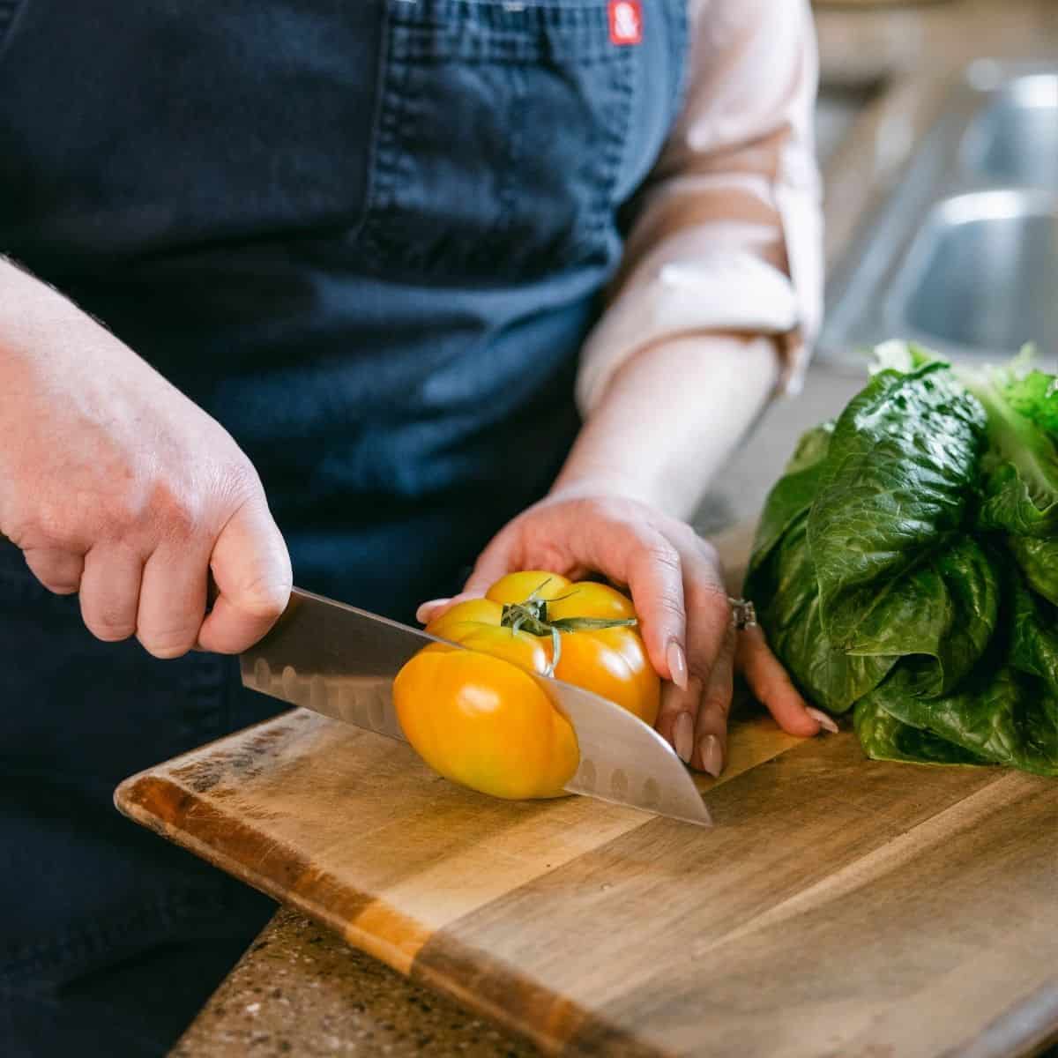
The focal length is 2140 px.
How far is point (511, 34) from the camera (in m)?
0.844
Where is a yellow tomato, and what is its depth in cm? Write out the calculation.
Pixel: (506, 699)
Edges: (417, 748), (633, 608)
Size in the image = sqrt((633 - 417)**2 + (748 - 608)**2) = 257 px
Actual size ~ 8.9 cm
Distance = focal length * actual size / size in the image = 2140 * 8.9 / 257 = 74.1 cm
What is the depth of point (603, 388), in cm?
94.4
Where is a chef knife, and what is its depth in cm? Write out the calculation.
Pixel: (376, 651)
Edges: (265, 636), (707, 810)
Size in the image = sqrt((707 - 265)**2 + (810 - 636)**2) = 475 px
Actual size ~ 16.7 cm
Distance = focal length * actual size / size in the image = 2140 * 16.7 / 475 = 75.2 cm
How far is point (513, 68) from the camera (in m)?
0.851
